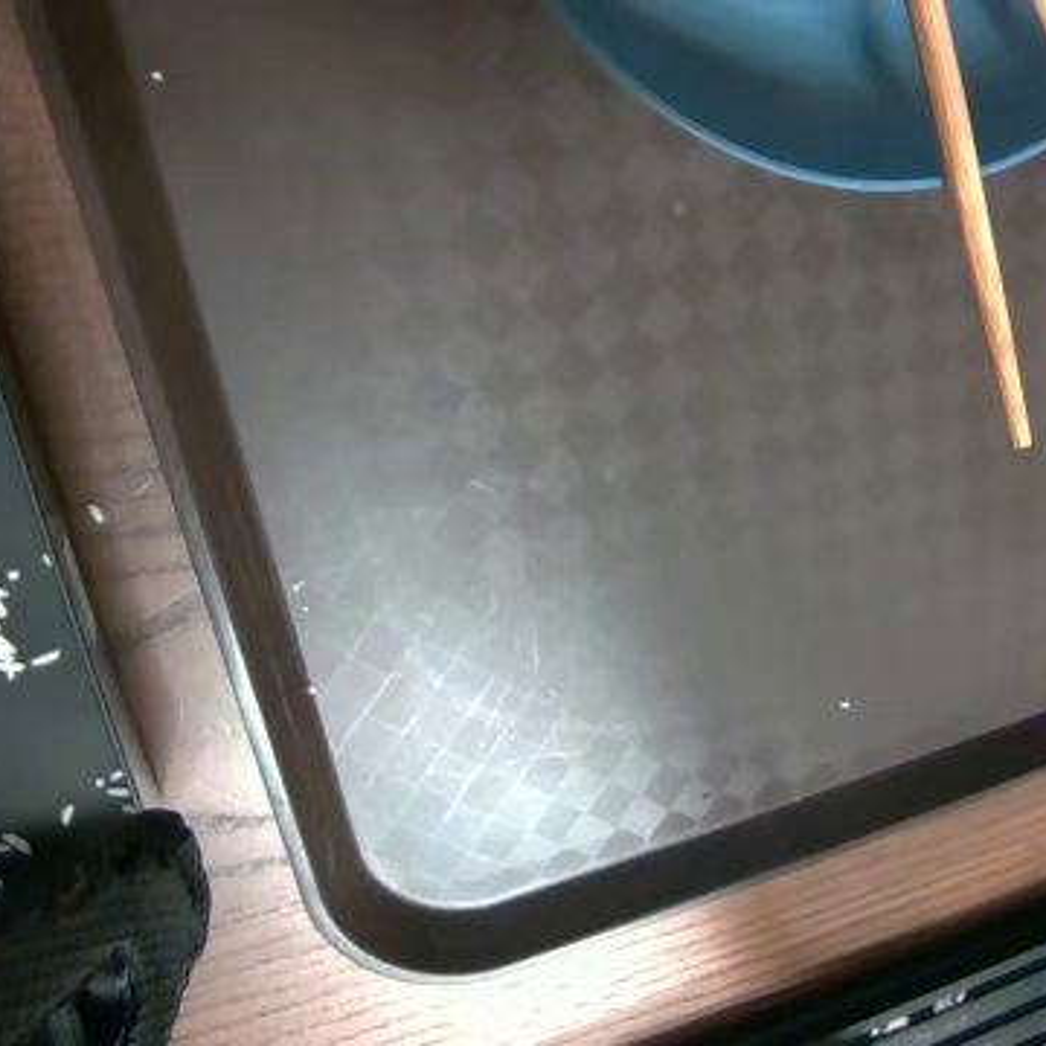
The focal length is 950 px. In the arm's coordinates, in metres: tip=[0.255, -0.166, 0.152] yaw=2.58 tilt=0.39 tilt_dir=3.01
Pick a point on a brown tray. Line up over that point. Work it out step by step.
Brown tray: at (669, 605)
Going straight down, the gripper lands at: (417, 483)
Error right in the picture: about 0.070 m
Error up in the picture: about -0.041 m
Picture right, in the arm's axes = (cos(yaw), sin(yaw)) = (cos(2.58), sin(2.58)) = (-0.846, 0.533)
Picture up, in the arm's axes = (-sin(yaw), cos(yaw)) = (-0.533, -0.846)
Move = error right * picture right + error up * picture up = 0.070 * (-0.846, 0.533) + (-0.041) * (-0.533, -0.846) = (-0.037, 0.072) m
Goal = tip + move = (0.255, -0.166) + (-0.037, 0.072) = (0.218, -0.094) m
Distance to move = sqrt((-0.037)^2 + 0.072^2) = 0.081 m
Lined up before moving (within 0.02 m)? 0.081 >= 0.02, so no
